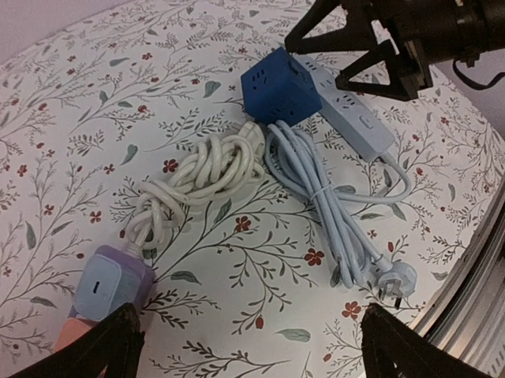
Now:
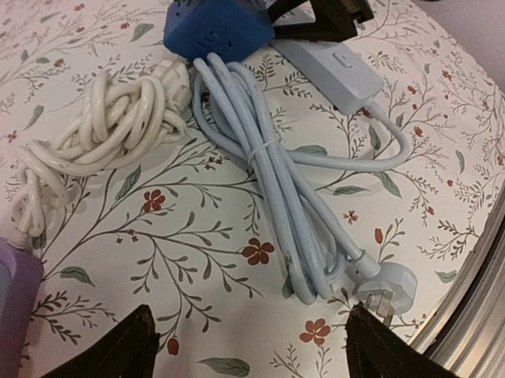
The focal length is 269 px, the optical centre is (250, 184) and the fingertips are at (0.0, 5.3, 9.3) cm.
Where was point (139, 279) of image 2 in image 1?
[235, 277]
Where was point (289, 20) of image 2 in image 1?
[327, 87]
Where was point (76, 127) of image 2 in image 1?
[190, 170]
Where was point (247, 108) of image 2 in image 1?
[310, 164]
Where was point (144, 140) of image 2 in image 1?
[241, 182]
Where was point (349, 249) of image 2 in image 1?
[373, 254]
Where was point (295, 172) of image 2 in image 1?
[341, 207]
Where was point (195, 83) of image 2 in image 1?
[267, 140]
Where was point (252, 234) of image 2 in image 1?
[310, 245]
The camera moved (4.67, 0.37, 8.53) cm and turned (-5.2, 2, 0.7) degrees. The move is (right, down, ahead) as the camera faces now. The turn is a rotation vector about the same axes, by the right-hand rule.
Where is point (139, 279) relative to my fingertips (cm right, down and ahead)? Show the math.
Same point in image 1: (235, 277)
Lens distortion: too large to triangulate
Depth by eye ≈ 14.6 cm
Right of the camera ≈ -6.7 cm
Down from the camera ≈ 5.7 cm
From the fingertips = (right, down, depth) - fingertips = (-6.7, 5.7, 14.6) - (0.0, 5.3, 9.3) = (-6.7, 0.4, 5.3) cm
Between the fingers? no
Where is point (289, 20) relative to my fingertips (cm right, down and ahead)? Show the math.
Same point in image 1: (327, 87)
Lens distortion: too large to triangulate
Depth by eye ≈ 20.8 cm
Right of the camera ≈ 3.5 cm
Down from the camera ≈ -14.7 cm
From the fingertips = (right, down, depth) - fingertips = (3.5, -14.7, 20.8) - (0.0, 5.3, 9.3) = (3.5, -20.0, 11.5) cm
Between the fingers? no
